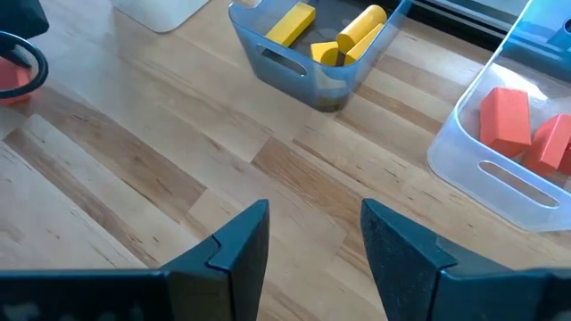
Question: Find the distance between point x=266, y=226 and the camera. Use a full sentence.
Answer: In camera coordinates, point x=266, y=226 has a depth of 95 millimetres.

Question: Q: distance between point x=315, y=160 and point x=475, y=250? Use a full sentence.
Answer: The vector from point x=315, y=160 to point x=475, y=250 has a length of 166 millimetres.

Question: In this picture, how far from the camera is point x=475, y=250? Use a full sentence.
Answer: From the viewpoint of this photo, point x=475, y=250 is 255 millimetres away.

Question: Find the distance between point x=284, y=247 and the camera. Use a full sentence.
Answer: From the lens, point x=284, y=247 is about 263 millimetres away.

